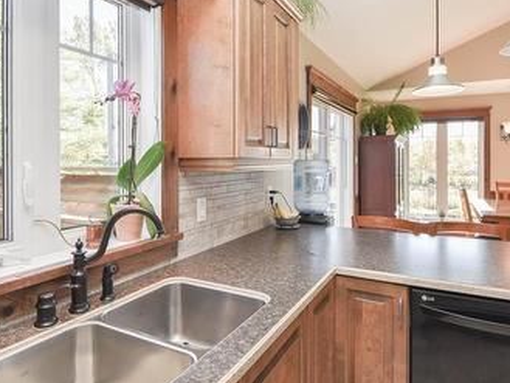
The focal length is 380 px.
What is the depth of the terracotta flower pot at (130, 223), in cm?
143.9
